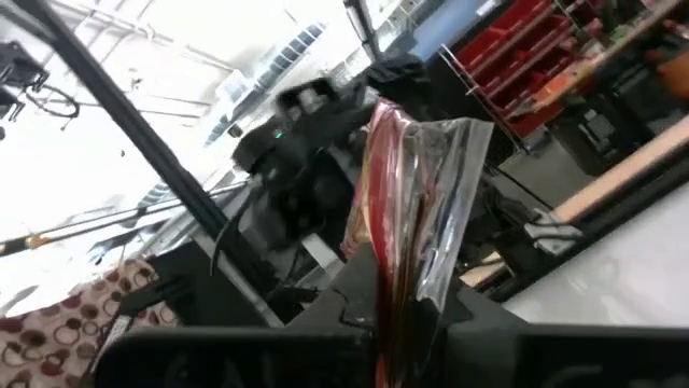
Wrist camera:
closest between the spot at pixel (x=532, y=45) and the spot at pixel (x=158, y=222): The spot at pixel (x=532, y=45)
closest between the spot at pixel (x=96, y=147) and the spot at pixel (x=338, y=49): The spot at pixel (x=96, y=147)
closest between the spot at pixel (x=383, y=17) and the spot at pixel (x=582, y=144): The spot at pixel (x=582, y=144)
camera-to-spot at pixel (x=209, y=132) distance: 387 cm
